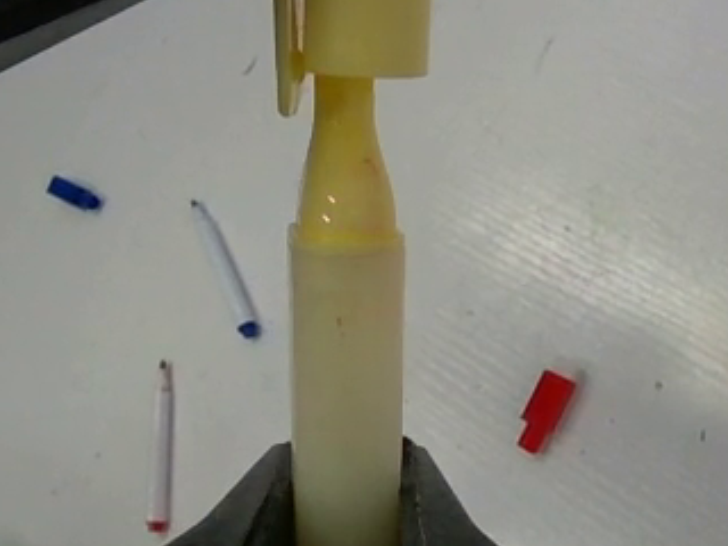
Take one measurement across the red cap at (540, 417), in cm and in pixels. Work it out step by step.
Physical size: about 3.4 cm
Opposite edges: (525, 448), (562, 375)
Size in pixels = sqrt((562 - 525)^2 + (448 - 375)^2) = 82 px
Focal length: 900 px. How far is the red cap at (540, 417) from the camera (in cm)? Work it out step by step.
Distance from the camera = focal length * physical size / size in pixels = 900 * 3.4 / 82 = 37.3 cm
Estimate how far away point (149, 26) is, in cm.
52.7
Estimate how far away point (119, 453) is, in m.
0.480
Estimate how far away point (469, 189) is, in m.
0.411
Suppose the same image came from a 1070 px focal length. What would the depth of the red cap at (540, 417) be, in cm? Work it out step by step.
Distance from the camera = focal length * physical size / size in pixels = 1070 * 3.4 / 82 = 44.4 cm
